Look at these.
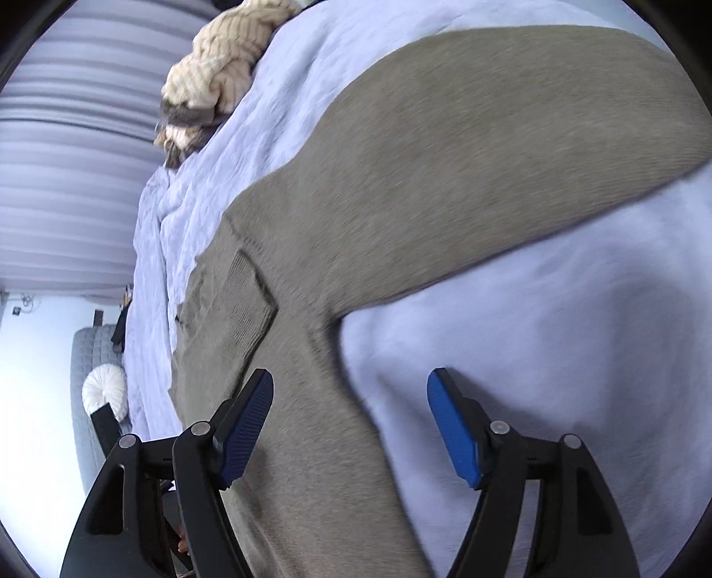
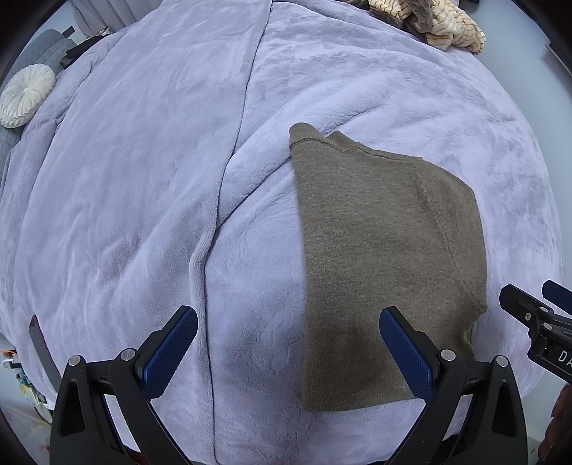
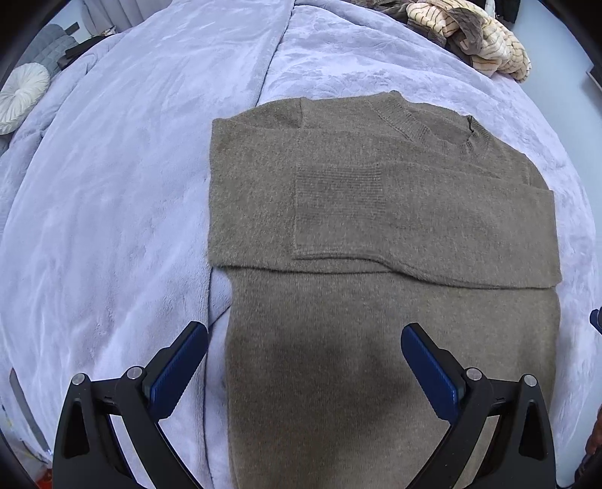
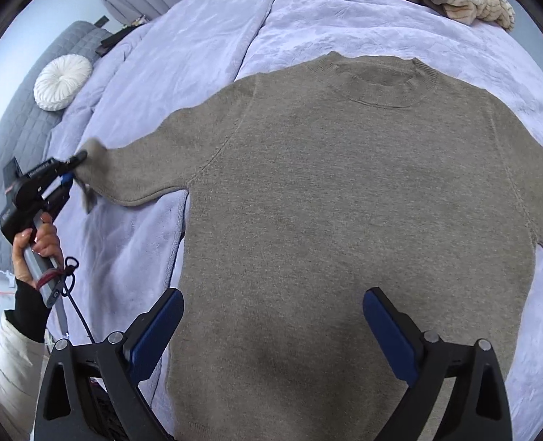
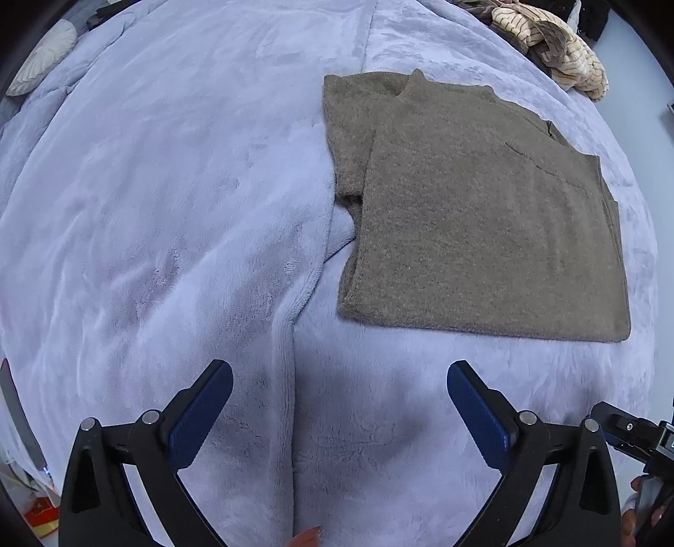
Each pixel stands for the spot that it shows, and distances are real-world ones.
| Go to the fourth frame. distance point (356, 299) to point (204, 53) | 0.49 m |
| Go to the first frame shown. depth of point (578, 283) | 0.07 m |
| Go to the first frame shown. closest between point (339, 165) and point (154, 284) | point (339, 165) |
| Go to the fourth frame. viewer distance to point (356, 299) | 0.18 m |
